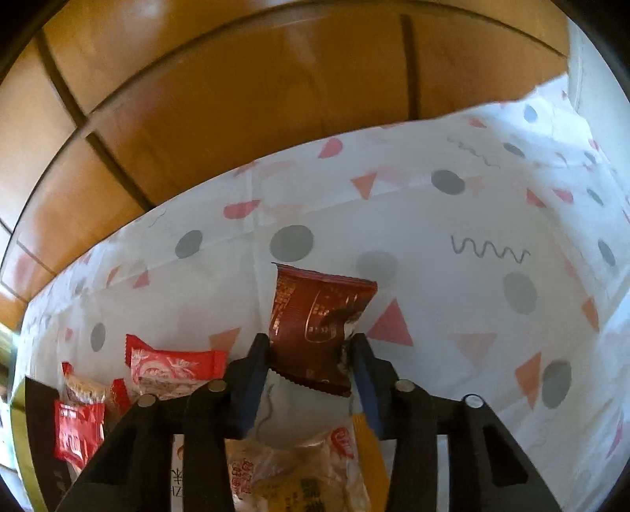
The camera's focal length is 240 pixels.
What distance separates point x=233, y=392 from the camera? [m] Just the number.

0.072

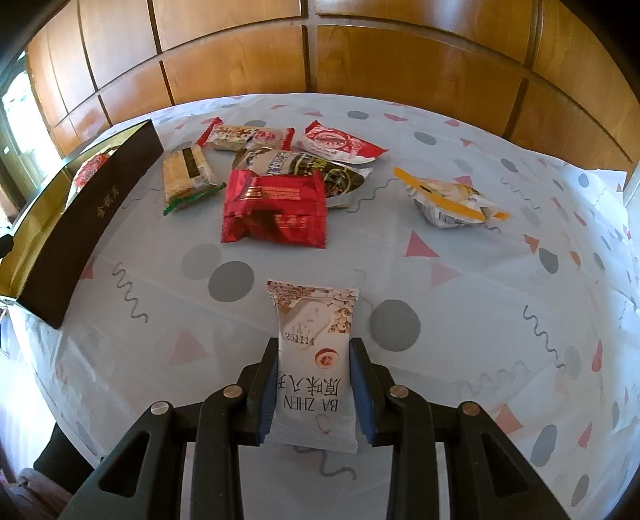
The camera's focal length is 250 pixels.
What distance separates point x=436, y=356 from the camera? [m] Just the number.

0.122

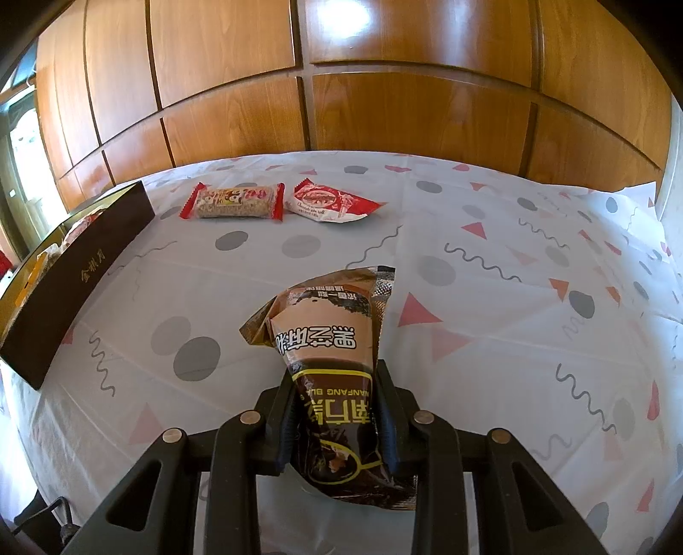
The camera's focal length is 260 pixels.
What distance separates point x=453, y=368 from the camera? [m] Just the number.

0.122

